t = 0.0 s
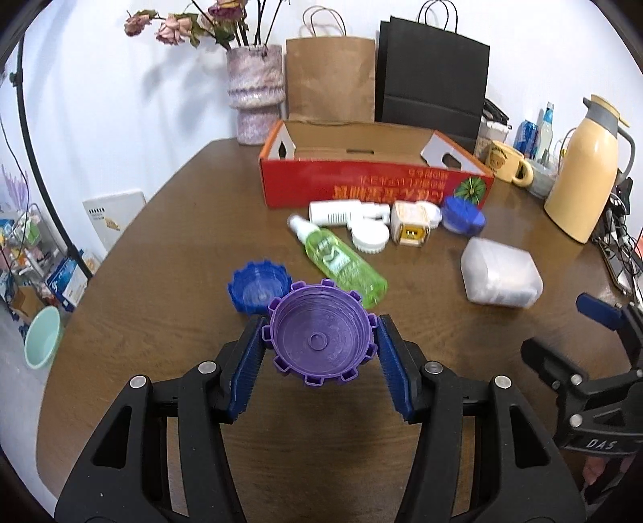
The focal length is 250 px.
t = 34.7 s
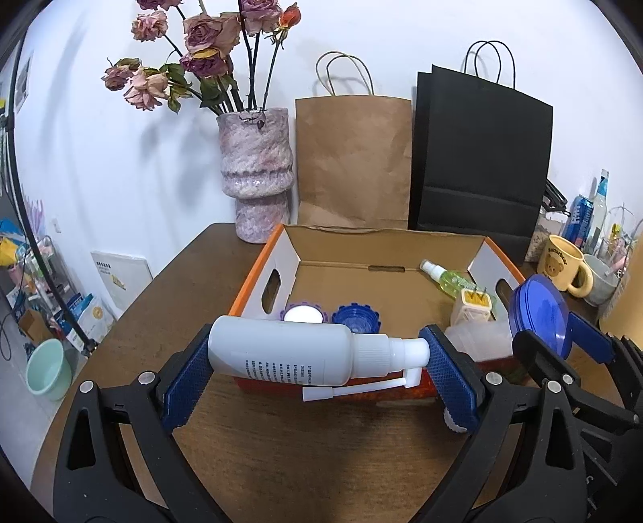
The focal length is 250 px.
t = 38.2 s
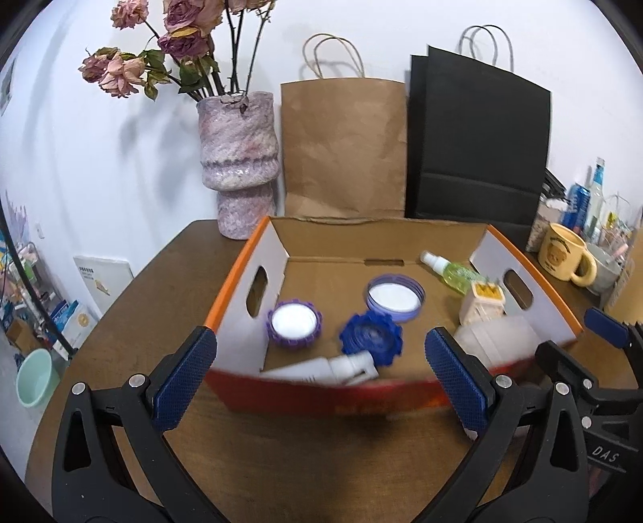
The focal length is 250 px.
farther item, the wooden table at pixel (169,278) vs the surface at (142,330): wooden table at pixel (169,278)
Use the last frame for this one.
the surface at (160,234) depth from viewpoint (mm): 547
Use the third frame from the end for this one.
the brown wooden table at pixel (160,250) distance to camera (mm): 258
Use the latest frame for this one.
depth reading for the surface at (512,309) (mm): 229
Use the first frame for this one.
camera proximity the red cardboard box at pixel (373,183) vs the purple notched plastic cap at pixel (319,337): purple notched plastic cap
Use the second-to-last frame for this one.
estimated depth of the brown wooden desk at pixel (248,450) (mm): 152
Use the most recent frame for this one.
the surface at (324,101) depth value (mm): 334
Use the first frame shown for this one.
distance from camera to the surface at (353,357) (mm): 104
